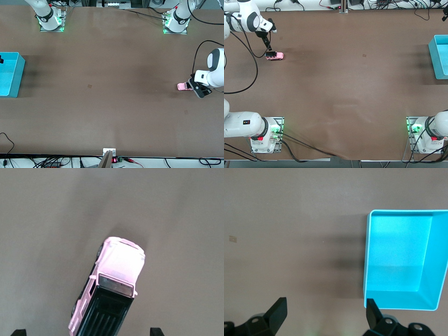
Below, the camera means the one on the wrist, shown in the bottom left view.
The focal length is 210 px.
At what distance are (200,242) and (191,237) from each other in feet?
0.05

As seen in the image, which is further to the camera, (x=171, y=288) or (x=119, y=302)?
(x=171, y=288)

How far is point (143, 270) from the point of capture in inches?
10.50

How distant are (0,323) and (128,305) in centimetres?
16.1

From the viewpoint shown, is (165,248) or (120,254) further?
(165,248)

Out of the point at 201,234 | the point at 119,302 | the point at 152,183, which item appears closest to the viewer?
the point at 119,302

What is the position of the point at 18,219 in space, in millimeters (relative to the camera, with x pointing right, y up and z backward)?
(-106, 37, -230)

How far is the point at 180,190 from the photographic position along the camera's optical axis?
0.828 ft

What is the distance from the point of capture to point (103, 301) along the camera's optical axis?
8.68 inches

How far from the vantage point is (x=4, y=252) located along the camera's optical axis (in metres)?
0.23

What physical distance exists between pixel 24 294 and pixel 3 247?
6.3 centimetres

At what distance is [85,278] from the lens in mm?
257

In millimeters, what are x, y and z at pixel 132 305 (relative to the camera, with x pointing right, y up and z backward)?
(27, -71, -274)

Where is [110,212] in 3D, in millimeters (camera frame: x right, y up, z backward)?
(-2, 46, -245)

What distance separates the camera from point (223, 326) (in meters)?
0.30

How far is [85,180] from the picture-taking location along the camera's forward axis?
9.18 inches

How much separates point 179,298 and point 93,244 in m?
0.14

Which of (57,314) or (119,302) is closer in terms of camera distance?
(119,302)

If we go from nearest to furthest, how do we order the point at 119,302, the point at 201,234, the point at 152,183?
1. the point at 119,302
2. the point at 152,183
3. the point at 201,234

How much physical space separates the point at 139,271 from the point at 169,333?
0.372ft

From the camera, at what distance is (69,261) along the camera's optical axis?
25.0 cm

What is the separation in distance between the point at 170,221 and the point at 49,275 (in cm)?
16.3

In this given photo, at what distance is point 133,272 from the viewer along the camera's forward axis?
0.785ft
